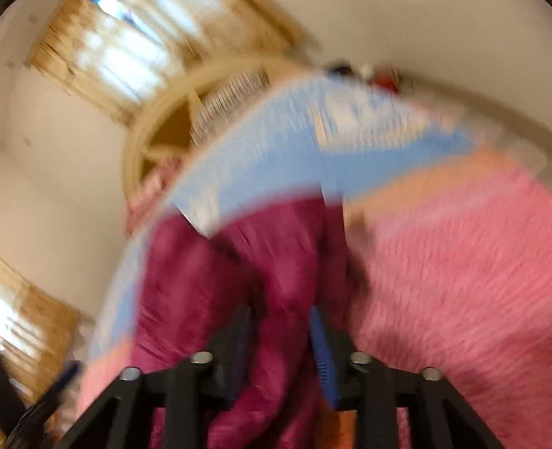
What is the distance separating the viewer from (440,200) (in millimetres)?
187

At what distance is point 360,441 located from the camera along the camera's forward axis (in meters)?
0.04

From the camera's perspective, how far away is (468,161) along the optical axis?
18.4 centimetres

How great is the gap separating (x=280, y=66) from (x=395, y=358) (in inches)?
66.48

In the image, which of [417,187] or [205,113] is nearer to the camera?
[417,187]

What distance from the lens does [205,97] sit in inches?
57.79

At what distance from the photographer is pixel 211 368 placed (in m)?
0.07

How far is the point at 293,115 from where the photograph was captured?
22.78 inches

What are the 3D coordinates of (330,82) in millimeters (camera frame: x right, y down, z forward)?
(157, -424, 615)

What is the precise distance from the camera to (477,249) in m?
0.14

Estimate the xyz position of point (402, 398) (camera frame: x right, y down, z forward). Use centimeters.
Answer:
(4.2, 5.6, 5.6)

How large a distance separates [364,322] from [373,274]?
0.141 feet

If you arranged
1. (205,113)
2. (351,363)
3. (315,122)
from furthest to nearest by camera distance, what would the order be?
(205,113), (315,122), (351,363)

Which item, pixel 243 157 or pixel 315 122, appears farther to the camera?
pixel 243 157

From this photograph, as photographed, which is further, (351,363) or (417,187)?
(417,187)

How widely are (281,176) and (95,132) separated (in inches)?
79.61

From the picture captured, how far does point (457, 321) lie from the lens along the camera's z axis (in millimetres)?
122

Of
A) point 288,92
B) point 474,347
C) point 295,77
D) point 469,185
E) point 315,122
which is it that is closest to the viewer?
point 474,347

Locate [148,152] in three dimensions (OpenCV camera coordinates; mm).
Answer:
(-989, -584, 1654)

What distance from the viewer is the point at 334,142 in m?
0.36

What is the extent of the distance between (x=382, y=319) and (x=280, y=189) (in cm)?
26.5

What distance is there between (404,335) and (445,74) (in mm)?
1570

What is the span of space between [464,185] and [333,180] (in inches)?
6.64
